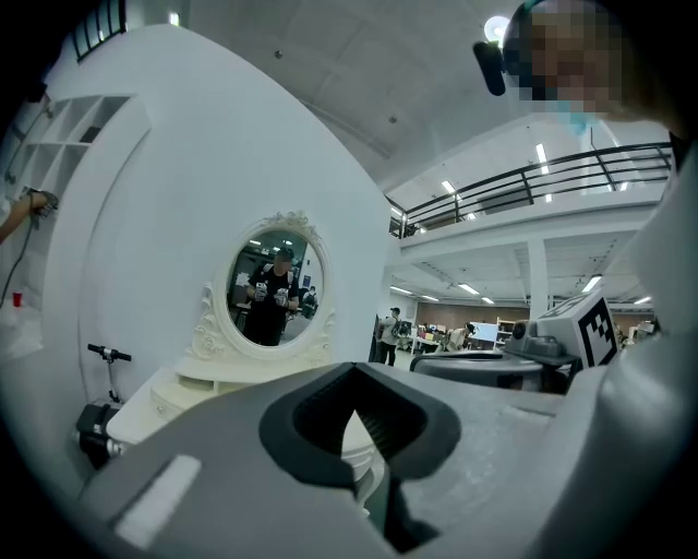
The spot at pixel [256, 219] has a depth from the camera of 66 centimetres.
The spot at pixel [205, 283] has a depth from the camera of 54 centimetres.
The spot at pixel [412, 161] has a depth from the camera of 352 centimetres.
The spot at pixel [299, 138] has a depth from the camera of 77 centimetres.
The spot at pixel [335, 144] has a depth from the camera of 91 centimetres.
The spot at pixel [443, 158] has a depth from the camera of 302 centimetres.
